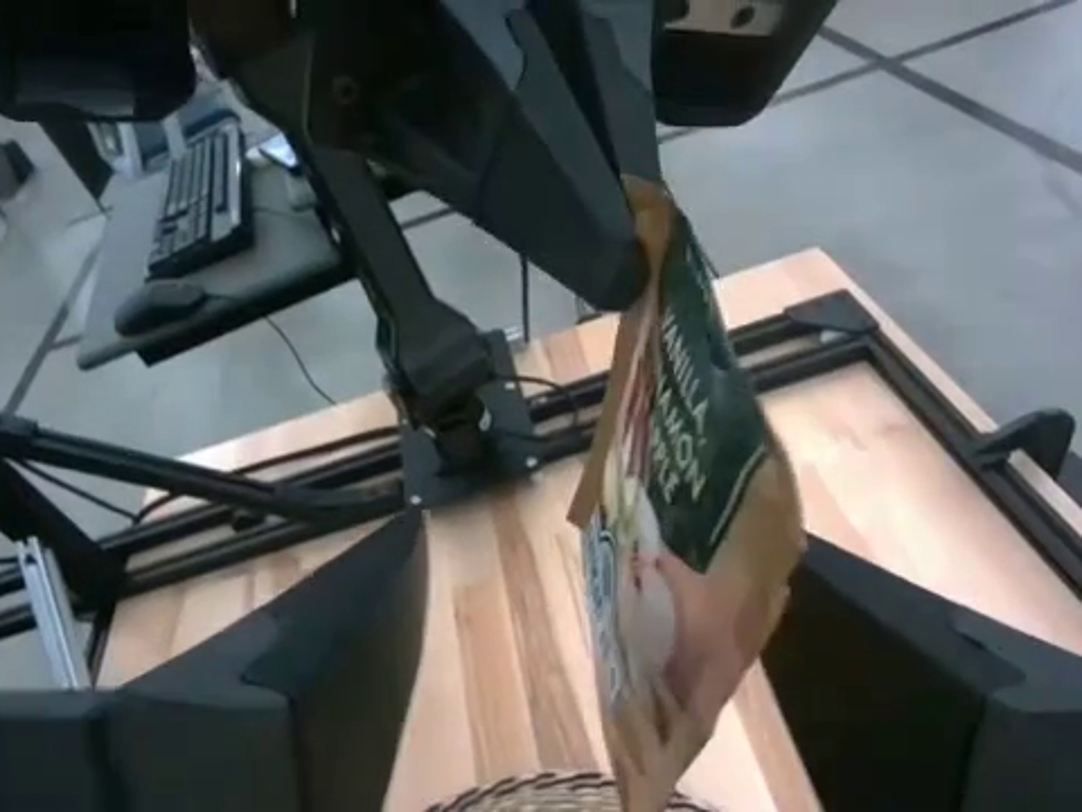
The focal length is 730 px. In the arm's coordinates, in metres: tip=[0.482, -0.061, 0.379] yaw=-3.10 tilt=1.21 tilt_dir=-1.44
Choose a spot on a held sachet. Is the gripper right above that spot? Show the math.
Held sachet: at (681, 483)
Where the gripper would land: (591, 560)
Error right in the image ≈ 0.014 m
Error up in the image ≈ -0.007 m (as if seen from straight overhead; perspective puts the point's pixel above the landing spot)
Image right, in the arm's axes = (cos(yaw), sin(yaw)) = (cos(-3.10), sin(-3.10)) = (-0.999, -0.042)
Image up, in the arm's axes = (-sin(yaw), cos(yaw)) = (0.042, -0.999)
Move = error right × image right + error up × image up = 0.014 × (-0.999, -0.042) + (-0.007) × (0.042, -0.999) = (-0.014, 0.006) m
Goal = tip + move = (0.482, -0.061) + (-0.014, 0.006) = (0.468, -0.055) m
Length of the move = √((-0.014)² + 0.006²) = 0.015 m
Lined up (within 0.02 m)? 0.015 < 0.02, so yes
